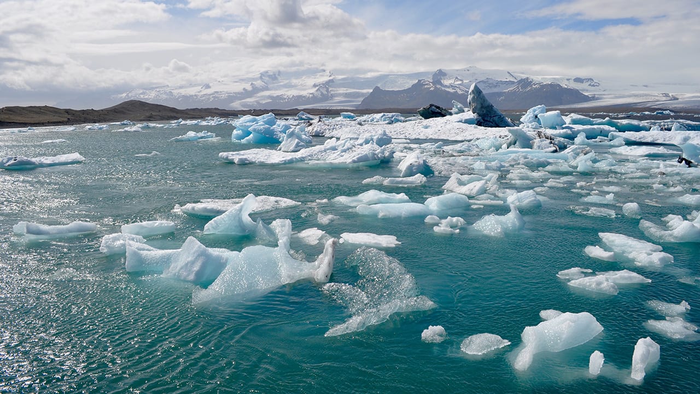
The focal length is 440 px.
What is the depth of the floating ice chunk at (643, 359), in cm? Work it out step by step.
Edge pixels: (649, 337), (639, 381)
Physical span ~ 38.5 cm
Apparent span = sqrt((649 - 639)**2 + (381 - 337)**2) = 45 px
Depth = focal length * physical span / apparent span = 440 * 38.5 / 45 = 376.4 cm
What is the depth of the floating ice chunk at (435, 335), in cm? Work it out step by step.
Edge pixels: (421, 334), (447, 334)
Physical span ~ 25.3 cm
Apparent span = 447 - 421 = 26 px
Depth = focal length * physical span / apparent span = 440 * 25.3 / 26 = 428.2 cm
